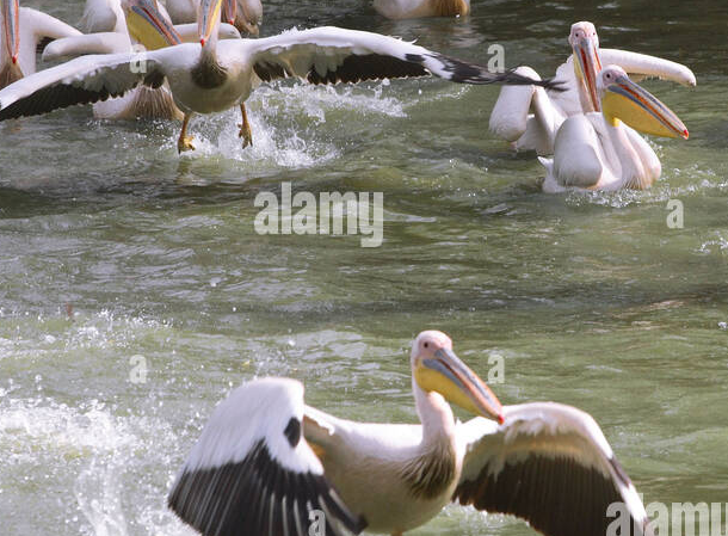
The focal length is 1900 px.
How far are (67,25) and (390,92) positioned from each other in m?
1.66

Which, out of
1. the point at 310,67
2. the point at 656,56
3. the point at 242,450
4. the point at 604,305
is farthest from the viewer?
the point at 656,56

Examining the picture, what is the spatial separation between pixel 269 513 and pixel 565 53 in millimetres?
6533

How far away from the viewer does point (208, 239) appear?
7382 mm

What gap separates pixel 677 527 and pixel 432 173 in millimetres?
3749

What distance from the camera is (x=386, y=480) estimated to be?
4.08 meters

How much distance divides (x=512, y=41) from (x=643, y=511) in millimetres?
6607

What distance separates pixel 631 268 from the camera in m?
7.01

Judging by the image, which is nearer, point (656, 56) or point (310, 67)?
point (310, 67)

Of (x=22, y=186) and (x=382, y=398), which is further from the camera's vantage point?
(x=22, y=186)

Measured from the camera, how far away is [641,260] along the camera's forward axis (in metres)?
7.09

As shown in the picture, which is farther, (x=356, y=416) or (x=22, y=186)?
(x=22, y=186)

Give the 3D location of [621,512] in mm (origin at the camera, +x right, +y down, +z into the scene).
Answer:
(539, 513, 3996)

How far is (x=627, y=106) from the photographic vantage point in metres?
7.69

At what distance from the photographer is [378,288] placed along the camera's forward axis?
6.76 m

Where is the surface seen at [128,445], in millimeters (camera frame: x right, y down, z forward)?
(-653, 492, 5243)

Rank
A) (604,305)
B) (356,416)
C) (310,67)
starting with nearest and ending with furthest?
(356,416) < (604,305) < (310,67)

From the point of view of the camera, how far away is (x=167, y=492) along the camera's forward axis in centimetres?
480

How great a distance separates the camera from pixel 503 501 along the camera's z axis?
435 cm

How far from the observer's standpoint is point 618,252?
7.20 m

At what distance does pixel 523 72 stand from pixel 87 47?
7.77ft

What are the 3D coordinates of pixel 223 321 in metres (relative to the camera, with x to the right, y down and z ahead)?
(-0.47, 0.18, 6.39)

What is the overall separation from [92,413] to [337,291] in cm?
148
